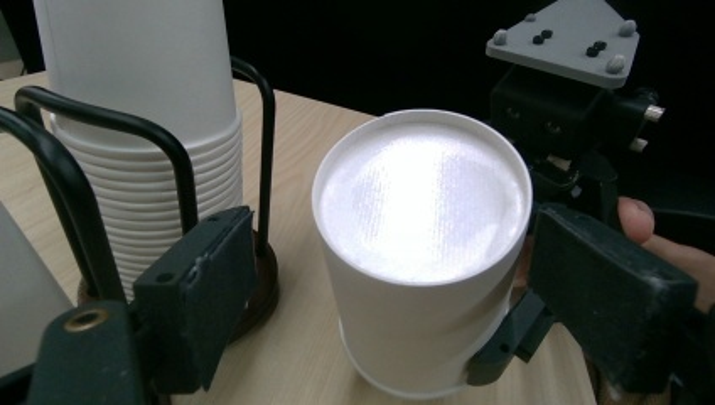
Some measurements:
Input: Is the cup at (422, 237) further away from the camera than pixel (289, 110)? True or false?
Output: false
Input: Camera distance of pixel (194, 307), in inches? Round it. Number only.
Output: 3
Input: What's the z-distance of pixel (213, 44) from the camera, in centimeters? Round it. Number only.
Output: 14
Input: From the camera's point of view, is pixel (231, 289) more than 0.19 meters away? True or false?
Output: false
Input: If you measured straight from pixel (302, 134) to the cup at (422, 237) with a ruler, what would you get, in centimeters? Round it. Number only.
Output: 34
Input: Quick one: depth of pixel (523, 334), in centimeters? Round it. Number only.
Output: 13
